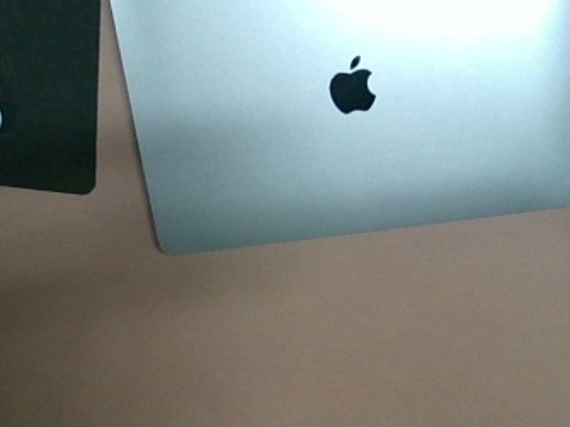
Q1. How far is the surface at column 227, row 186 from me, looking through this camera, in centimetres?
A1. Looks like 47.3 cm.

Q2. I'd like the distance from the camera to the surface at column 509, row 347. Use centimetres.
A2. About 51.7 cm.

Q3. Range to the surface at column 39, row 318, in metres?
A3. That's 0.505 m.

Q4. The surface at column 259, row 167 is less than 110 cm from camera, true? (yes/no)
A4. Yes

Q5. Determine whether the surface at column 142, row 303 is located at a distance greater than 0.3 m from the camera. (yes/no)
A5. Yes

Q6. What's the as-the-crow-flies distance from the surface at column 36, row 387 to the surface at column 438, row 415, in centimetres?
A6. Close to 32.6 cm.

